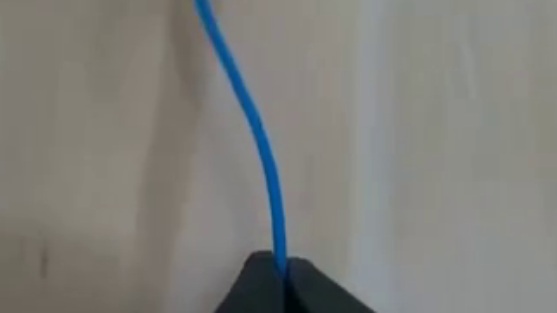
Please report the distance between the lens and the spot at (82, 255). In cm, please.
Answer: approximately 9.5cm
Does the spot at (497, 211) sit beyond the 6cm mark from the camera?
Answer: yes
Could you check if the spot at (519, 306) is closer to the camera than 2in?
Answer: no
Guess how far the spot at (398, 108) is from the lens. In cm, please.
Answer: approximately 12.5cm
